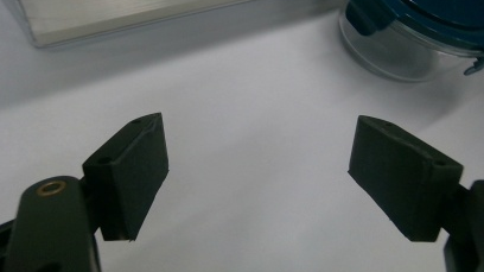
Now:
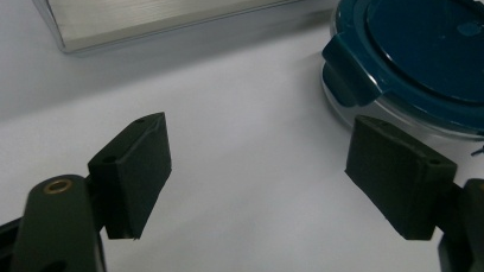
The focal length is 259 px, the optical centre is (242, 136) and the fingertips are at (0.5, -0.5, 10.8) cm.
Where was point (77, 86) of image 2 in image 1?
[51, 81]
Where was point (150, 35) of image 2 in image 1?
[127, 28]
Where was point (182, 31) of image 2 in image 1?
[161, 25]
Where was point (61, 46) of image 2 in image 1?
[31, 41]
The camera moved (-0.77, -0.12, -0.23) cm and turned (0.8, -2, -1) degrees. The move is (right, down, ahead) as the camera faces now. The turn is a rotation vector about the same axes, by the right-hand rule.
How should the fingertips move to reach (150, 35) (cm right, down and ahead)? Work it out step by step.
Match in image 1: (127, 28)
Lens distortion: small
With the camera's turn undone = (127, 28) rotated by (-0.8, 2, 1) degrees = (140, 32)
Shift in x = 140 - 150 = -10 px
Pixels from centre = 140 - 242 = -102 px
Depth = (focal length × move right - pixels from centre × move ahead) / shift = (259 × (-0.77) - (-102) × (-0.23)) / (-10) = (-199.43 - 23.46) / (-10) = -222.89 / (-10) = 22.3 cm
Right of the camera ≈ -8.0 cm
Down from the camera ≈ -8.8 cm
From the fingertips = (right, down, depth) - fingertips = (-8.0, -8.8, 22.3) - (0.5, -0.5, 10.8) = (-8.5, -8.3, 11.5) cm
Between the fingers? no
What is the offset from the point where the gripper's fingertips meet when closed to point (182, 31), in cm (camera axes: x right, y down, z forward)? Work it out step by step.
Match in image 1: (161, 25)
Lens distortion: small
With the camera's turn undone = (161, 25) rotated by (-0.8, 2, 1) degrees = (173, 29)
Shift in x = 173 - 182 = -9 px, too small to triangulate
Estimated depth ≈ 24.0 cm
Right of the camera = (x - centre x) × depth / focal length = (182 - 242) × 24.0 / 259 = -5.6 cm
Down from the camera = (y - centre y) × depth / focal length = (31 - 136) × 24.0 / 259 = -9.7 cm
From the fingertips = (right, down, depth) - fingertips = (-5.6, -9.7, 24.0) - (0.5, -0.5, 10.8) = (-6.1, -9.2, 13.2) cm
Between the fingers? no
